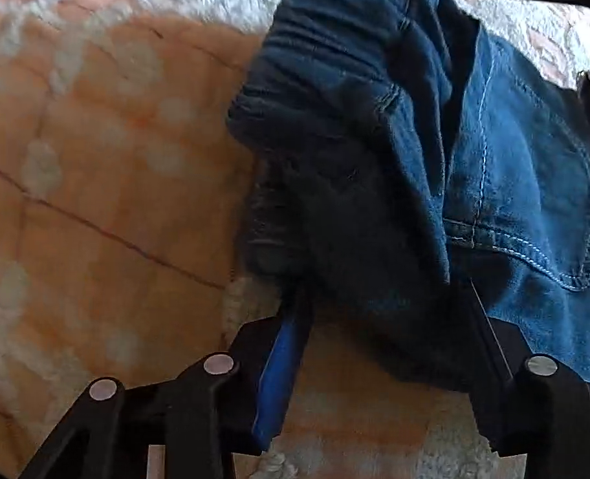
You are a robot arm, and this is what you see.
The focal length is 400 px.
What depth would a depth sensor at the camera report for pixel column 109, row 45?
12.3 cm
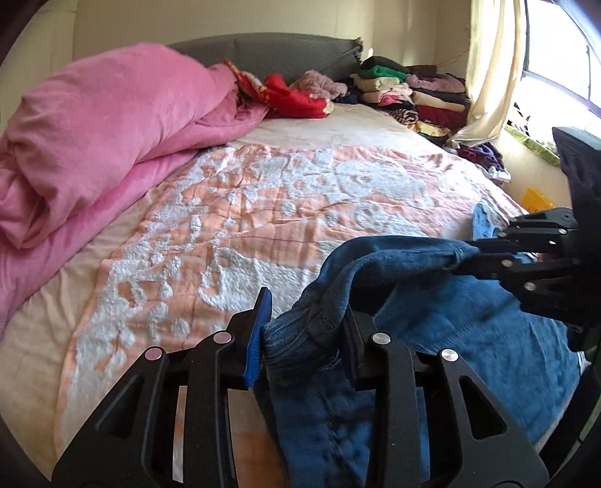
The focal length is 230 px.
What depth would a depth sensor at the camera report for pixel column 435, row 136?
140.8 cm
